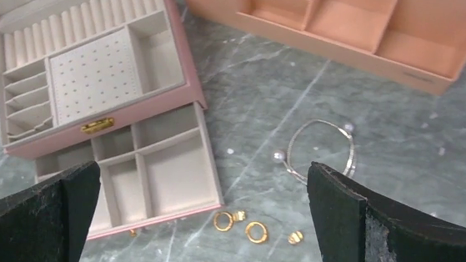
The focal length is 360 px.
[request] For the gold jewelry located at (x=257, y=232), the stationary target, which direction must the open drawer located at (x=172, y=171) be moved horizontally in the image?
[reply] Right
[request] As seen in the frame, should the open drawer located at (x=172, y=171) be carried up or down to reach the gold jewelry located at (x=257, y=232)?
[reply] Down
